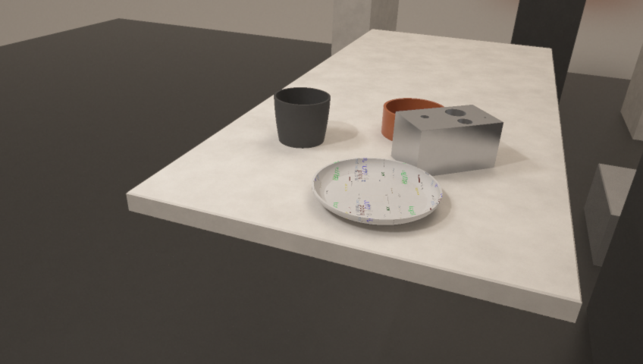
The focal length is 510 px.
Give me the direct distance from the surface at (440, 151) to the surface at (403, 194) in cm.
10
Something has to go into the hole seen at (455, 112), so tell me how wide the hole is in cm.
3
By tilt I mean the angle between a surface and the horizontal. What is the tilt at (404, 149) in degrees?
90
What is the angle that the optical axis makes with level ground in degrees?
28
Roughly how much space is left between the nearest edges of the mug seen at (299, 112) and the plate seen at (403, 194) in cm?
9
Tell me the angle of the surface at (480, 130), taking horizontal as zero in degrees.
90
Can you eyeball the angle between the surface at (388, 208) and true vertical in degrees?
90
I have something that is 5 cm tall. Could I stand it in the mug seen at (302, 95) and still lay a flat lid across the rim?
yes
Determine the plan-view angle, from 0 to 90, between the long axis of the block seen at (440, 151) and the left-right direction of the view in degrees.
19
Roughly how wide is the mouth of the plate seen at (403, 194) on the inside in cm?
17
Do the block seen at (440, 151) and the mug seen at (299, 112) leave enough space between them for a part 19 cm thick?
no
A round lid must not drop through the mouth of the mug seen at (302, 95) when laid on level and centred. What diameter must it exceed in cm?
9
